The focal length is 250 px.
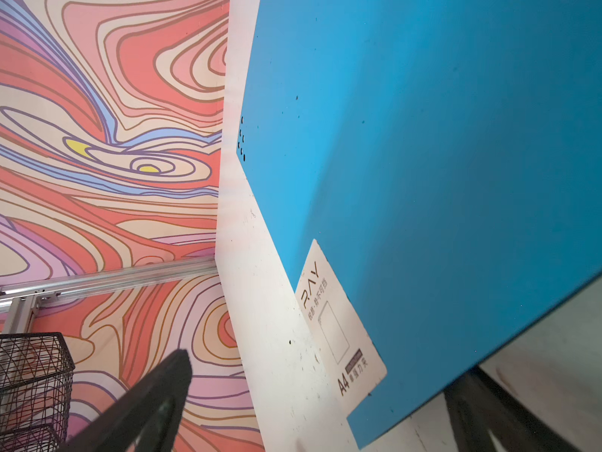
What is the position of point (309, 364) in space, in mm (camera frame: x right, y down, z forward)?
(9, 125, 246)

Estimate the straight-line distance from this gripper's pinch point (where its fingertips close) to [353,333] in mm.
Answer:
47

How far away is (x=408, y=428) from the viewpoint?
0.147 metres

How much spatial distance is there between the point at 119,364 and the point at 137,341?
1.85 inches

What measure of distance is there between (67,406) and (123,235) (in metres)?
0.300

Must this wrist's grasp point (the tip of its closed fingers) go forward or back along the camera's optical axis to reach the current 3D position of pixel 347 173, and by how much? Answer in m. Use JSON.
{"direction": "forward", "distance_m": 0.033}

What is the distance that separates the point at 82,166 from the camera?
0.473 m

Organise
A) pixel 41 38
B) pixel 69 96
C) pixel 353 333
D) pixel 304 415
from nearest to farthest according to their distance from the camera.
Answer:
1. pixel 353 333
2. pixel 304 415
3. pixel 41 38
4. pixel 69 96

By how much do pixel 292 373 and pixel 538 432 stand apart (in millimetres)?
264

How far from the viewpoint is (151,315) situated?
0.600 metres

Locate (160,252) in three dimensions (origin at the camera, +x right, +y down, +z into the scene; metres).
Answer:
(-0.354, 0.064, 0.657)

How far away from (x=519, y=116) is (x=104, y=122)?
56.3 centimetres

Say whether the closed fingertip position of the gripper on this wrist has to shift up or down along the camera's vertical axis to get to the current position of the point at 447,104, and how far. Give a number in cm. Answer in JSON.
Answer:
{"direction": "up", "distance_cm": 8.6}

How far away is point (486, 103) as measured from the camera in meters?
0.069

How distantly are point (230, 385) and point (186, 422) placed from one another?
0.091 meters

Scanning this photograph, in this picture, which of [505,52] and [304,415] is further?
[304,415]

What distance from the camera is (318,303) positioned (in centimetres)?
16.9

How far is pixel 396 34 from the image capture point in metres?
0.096

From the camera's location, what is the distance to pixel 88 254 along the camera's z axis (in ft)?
1.911

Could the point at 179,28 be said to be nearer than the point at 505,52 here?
No

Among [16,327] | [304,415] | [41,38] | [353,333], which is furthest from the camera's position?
[16,327]

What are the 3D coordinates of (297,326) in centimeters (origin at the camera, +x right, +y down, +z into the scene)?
(-0.3, 9.7, 26.3)

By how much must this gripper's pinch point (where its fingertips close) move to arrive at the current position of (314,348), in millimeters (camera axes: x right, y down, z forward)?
(10, 56, 141)

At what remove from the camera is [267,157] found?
0.780 feet

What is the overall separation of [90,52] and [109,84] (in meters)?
0.041

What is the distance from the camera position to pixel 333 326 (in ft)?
0.501

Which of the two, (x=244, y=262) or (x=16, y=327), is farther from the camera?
(x=16, y=327)
